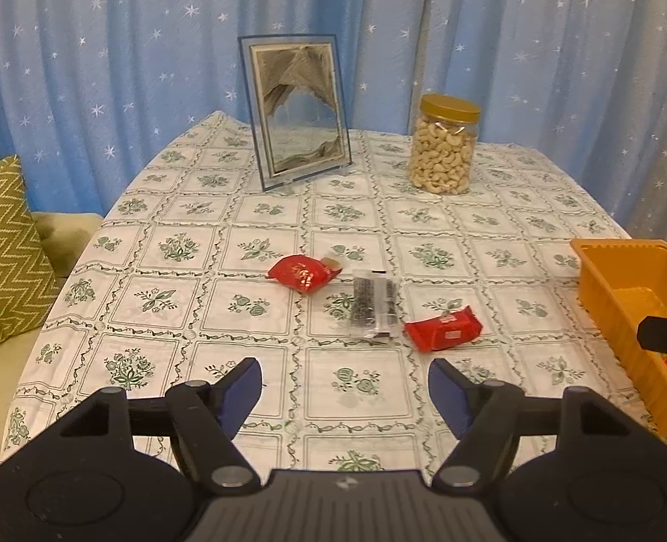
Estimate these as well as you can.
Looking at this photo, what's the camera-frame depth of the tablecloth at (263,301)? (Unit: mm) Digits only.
378
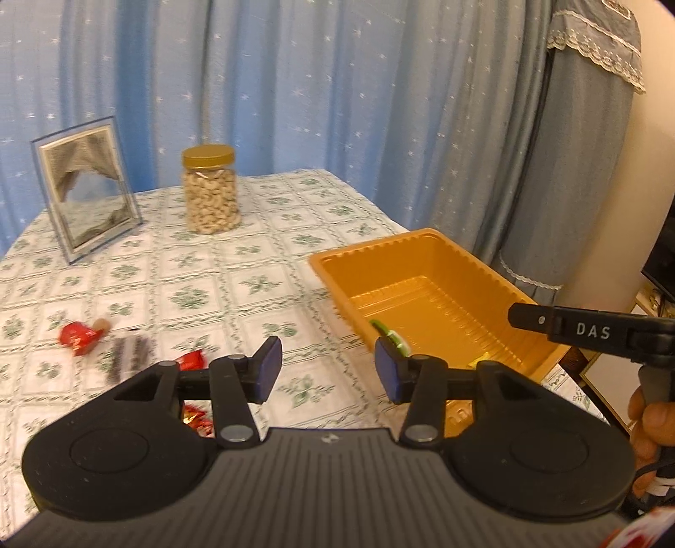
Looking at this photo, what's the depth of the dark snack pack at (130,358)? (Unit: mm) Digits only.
267
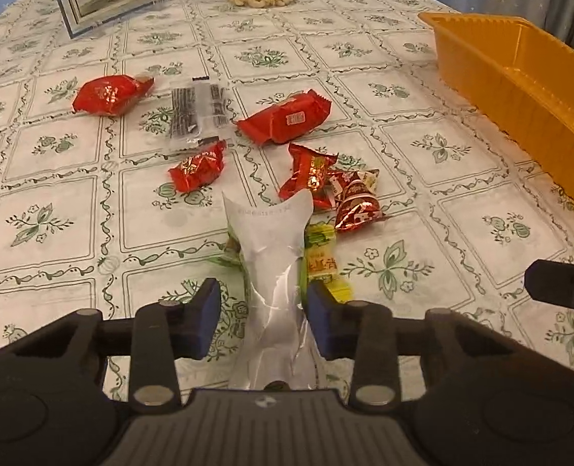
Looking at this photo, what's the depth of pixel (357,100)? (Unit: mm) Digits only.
314
